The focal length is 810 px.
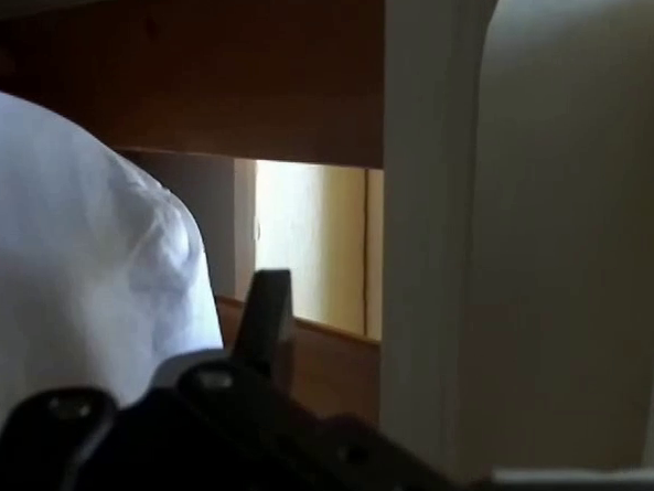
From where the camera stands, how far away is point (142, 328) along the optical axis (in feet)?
0.936

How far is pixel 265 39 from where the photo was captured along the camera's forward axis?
0.314 m

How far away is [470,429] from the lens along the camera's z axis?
210 mm

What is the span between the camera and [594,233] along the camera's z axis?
0.675 feet

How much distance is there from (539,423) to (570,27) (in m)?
0.103

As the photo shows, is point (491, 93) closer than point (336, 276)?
Yes

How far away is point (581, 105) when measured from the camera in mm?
194

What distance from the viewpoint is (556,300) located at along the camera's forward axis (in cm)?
20.7

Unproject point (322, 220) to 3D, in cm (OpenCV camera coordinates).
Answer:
(-0.2, -1.5, 47.1)

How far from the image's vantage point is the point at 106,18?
40.4 cm

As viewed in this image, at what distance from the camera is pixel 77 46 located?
0.431 meters

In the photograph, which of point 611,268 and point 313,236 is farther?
point 313,236

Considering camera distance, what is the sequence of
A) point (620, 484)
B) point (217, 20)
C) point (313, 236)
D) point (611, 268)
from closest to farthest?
point (620, 484)
point (611, 268)
point (217, 20)
point (313, 236)

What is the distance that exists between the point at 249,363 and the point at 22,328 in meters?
0.147

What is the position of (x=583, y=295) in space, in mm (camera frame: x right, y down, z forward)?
(67, 13, 209)

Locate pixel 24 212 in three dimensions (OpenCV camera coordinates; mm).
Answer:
(-96, -11, 263)

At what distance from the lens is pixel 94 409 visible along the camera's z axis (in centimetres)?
11.0

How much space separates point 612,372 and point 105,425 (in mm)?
155

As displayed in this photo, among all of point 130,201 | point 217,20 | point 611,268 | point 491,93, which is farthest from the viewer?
point 217,20

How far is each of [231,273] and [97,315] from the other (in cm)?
18.3

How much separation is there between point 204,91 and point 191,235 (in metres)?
0.073

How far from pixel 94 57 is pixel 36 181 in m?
0.166

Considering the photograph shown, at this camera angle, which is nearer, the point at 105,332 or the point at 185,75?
the point at 105,332
